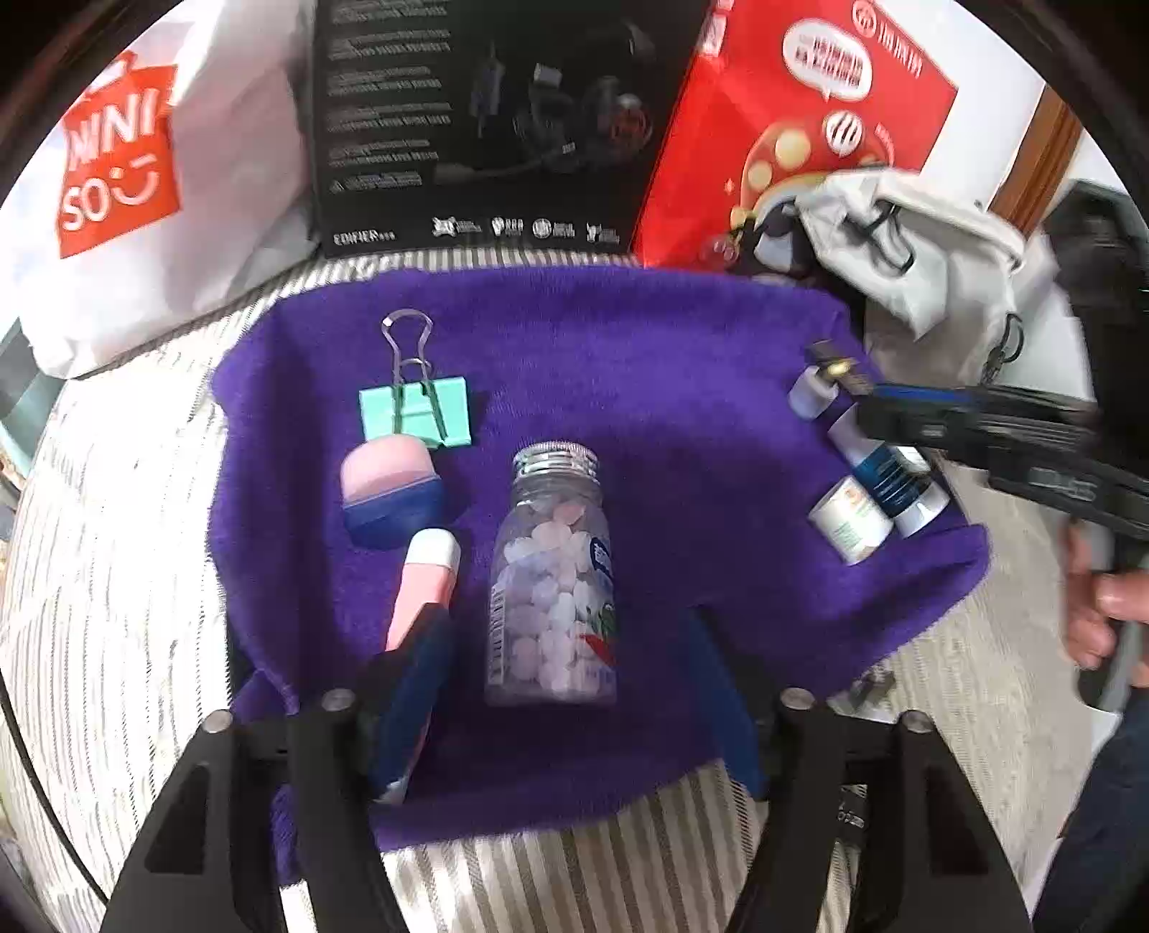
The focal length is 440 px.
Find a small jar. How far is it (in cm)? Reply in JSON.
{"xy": [552, 584], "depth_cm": 11.6}
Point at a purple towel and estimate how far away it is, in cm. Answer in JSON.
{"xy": [672, 374], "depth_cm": 21.5}
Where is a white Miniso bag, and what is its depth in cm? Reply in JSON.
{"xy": [887, 235], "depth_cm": 17.8}
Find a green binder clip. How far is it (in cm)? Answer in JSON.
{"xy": [429, 410], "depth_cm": 16.0}
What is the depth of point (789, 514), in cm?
18.7
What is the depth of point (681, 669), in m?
0.14
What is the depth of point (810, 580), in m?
0.17
